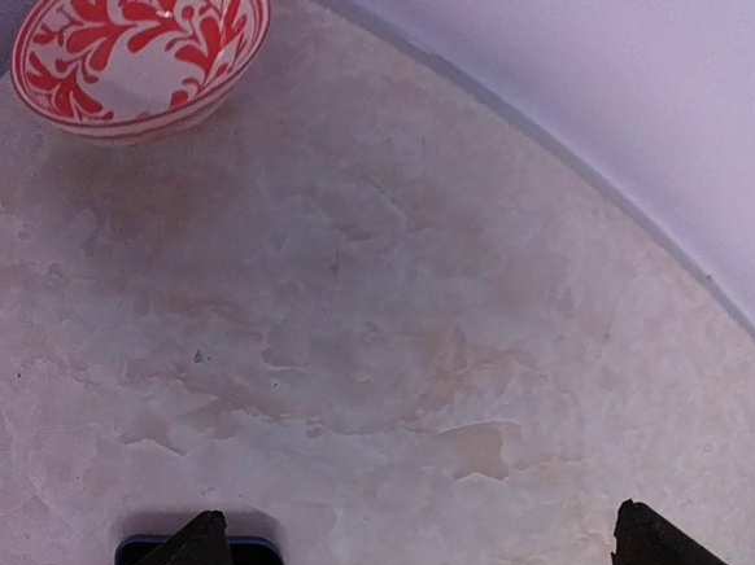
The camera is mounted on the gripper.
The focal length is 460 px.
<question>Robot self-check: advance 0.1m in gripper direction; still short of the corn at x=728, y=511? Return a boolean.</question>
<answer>No corn in view, so I can't say.</answer>
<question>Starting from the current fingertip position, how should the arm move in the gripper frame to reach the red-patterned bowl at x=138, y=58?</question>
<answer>0.139m left, then 0.124m up, then 0.151m forward</answer>
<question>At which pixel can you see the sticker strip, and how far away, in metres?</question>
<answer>I don't see any sticker strip in this image.</answer>
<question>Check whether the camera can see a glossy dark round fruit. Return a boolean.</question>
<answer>false</answer>
